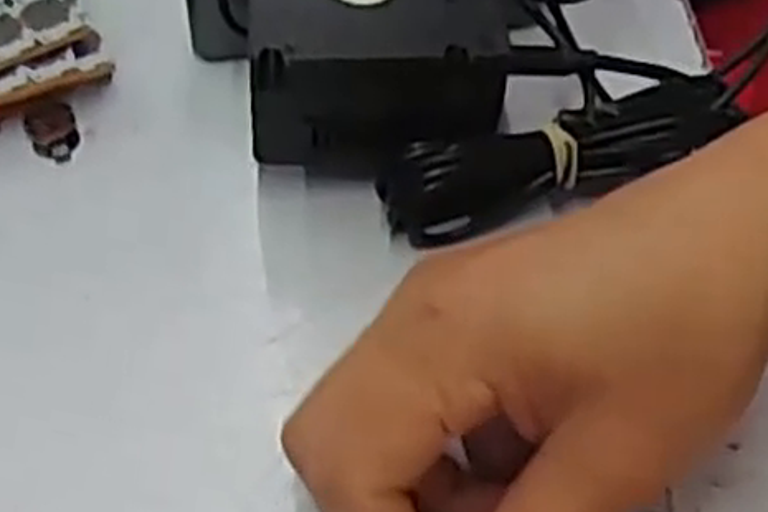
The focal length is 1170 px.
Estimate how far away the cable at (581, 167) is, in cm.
35.7
